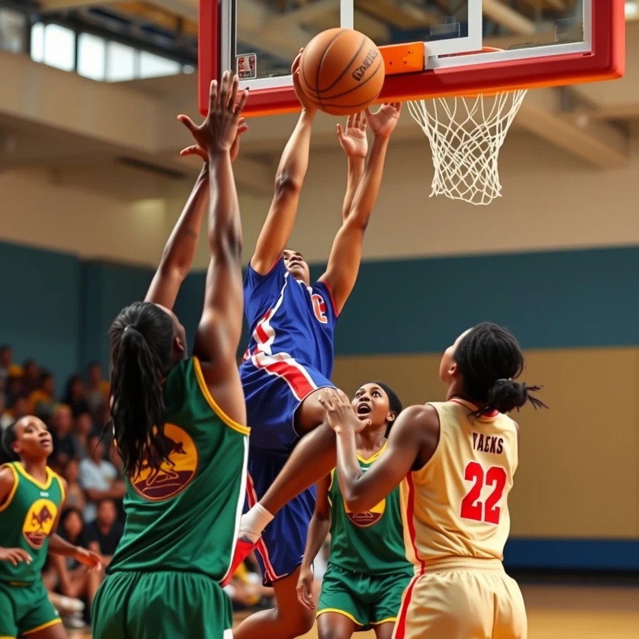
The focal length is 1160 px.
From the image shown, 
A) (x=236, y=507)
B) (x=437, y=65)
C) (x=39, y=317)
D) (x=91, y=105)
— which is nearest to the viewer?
(x=236, y=507)

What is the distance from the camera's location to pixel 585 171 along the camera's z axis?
12906 millimetres

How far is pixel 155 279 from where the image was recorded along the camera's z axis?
3221 millimetres

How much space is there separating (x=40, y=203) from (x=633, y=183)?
684 centimetres

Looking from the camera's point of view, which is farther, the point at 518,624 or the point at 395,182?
the point at 395,182

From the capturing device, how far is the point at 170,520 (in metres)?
2.72

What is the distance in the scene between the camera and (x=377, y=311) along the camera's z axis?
14078mm

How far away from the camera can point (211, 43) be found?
17.1 feet

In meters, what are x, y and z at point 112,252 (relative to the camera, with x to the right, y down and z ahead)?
(-2.61, -0.85, 14.60)

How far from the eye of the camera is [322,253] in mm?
14156

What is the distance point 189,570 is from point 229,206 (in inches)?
35.6

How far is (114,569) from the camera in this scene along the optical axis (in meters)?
2.79

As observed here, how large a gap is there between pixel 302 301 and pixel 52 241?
388 inches

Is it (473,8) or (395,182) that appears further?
(395,182)

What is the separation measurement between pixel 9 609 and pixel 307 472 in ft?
9.05

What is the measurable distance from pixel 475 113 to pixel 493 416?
6.39m

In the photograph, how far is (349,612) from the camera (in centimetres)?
466

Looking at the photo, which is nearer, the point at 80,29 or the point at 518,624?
the point at 518,624

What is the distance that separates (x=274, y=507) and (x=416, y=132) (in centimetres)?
848

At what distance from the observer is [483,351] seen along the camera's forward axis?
3.22 m

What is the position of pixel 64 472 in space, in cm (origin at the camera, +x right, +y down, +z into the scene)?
(-217, 130, 987)

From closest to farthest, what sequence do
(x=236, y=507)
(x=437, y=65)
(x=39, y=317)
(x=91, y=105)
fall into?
1. (x=236, y=507)
2. (x=437, y=65)
3. (x=91, y=105)
4. (x=39, y=317)

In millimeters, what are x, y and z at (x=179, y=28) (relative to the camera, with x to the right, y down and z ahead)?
(-1531, -3181, 12656)
